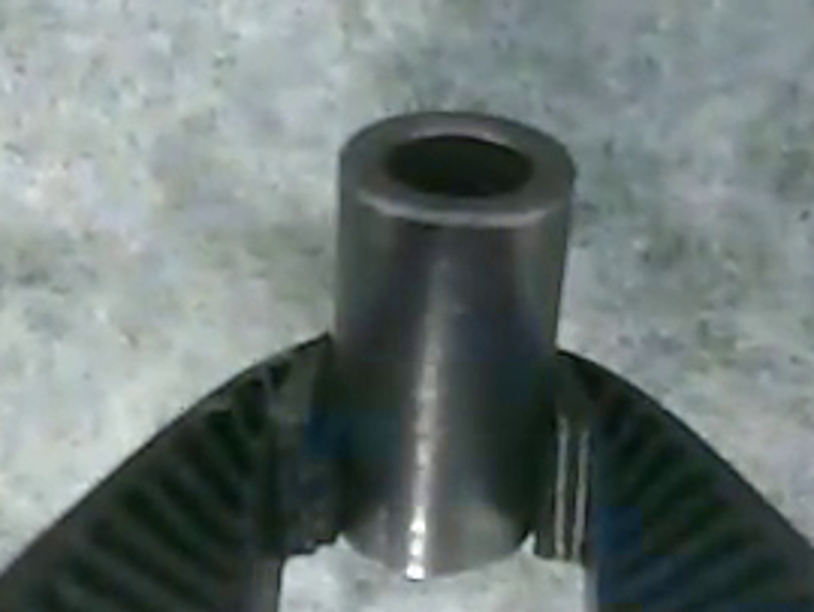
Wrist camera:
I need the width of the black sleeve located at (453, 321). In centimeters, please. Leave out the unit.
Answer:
1.9
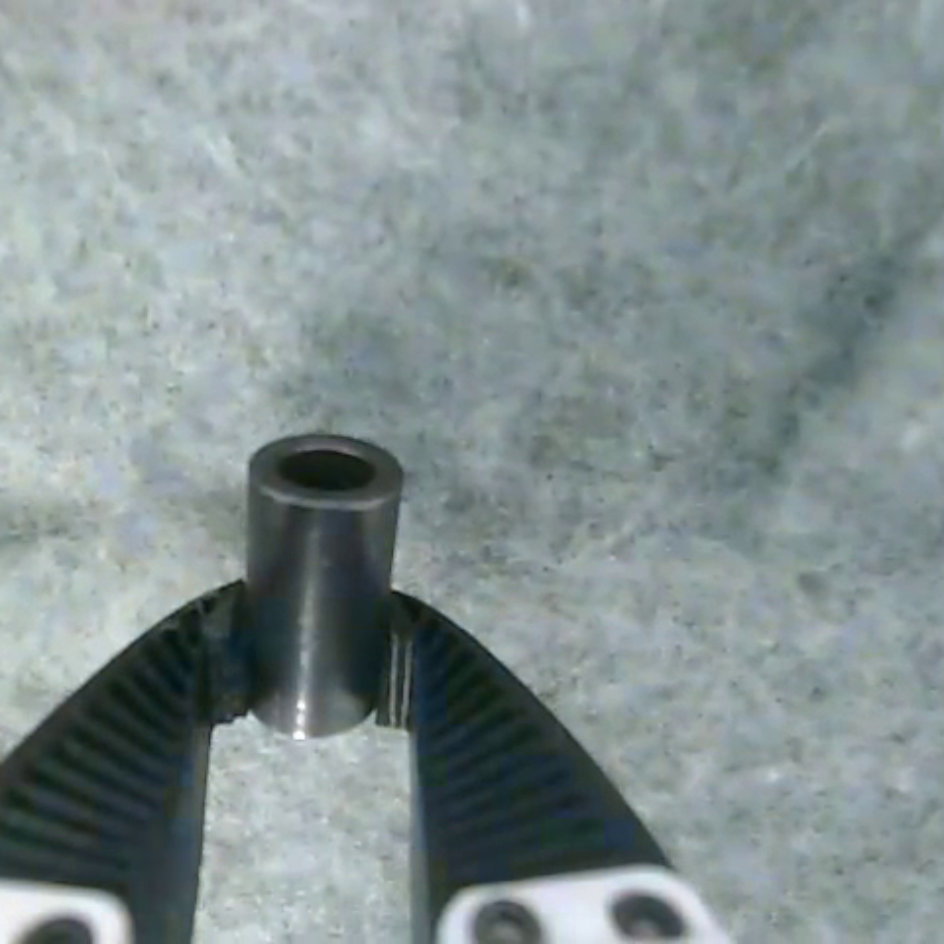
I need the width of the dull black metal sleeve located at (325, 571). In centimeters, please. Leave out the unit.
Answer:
1.9
